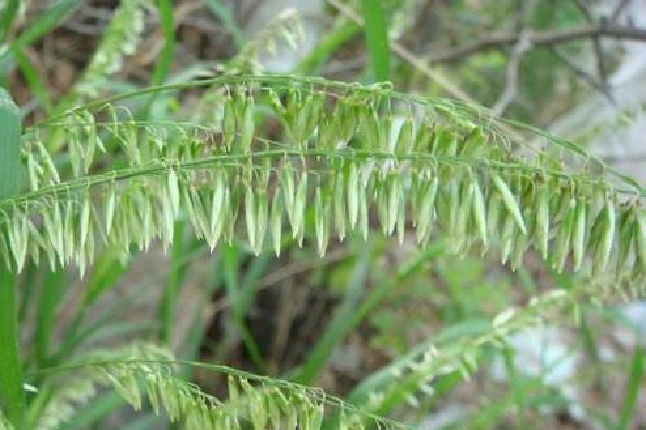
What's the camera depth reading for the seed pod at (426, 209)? 28.9 centimeters.
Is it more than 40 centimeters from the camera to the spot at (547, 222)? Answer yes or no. No.
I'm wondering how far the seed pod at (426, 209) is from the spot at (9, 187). 7.8 centimeters.
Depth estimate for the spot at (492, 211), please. 28.9 centimeters.
